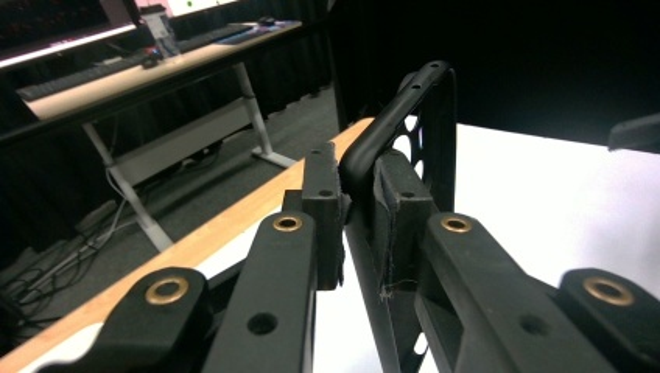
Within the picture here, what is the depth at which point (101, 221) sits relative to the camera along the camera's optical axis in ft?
5.944

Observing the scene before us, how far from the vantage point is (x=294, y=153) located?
1.958 m

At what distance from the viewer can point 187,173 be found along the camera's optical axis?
2046 millimetres

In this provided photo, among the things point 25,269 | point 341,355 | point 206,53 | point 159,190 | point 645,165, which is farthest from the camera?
point 159,190

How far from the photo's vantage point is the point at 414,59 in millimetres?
1360

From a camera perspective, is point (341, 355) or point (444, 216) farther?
point (341, 355)

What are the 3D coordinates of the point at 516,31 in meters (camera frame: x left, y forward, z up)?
(-0.566, 1.007, 0.466)

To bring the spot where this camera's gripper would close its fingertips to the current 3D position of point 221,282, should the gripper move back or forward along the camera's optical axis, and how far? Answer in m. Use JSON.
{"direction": "back", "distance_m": 0.038}

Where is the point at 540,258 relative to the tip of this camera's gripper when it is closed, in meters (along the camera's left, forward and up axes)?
(-0.209, 0.232, -0.068)

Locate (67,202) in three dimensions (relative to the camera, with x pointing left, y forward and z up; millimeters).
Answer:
(1345, 1726, -87)

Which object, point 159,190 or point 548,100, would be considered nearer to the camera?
point 548,100

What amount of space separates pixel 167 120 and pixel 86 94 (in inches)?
32.91

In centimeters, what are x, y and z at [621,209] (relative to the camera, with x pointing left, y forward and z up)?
(-33.4, 37.9, -2.6)

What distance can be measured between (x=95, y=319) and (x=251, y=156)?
1722mm

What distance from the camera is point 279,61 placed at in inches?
92.60

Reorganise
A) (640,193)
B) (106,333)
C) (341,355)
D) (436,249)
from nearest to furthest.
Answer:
(106,333)
(436,249)
(341,355)
(640,193)

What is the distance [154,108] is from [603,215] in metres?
1.916

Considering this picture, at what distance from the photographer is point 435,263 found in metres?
0.073

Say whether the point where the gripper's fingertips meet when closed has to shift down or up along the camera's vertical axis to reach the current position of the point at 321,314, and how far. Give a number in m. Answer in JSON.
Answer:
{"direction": "down", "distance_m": 0.123}

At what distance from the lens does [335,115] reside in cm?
231.1

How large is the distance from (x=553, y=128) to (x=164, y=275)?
1250 mm

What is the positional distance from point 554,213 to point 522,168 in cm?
9.8

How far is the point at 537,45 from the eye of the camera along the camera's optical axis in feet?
3.212

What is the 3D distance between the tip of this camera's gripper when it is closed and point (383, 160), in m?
0.019

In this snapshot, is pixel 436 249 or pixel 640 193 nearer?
pixel 436 249

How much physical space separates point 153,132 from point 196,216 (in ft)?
1.785

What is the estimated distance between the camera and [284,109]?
99.92 inches
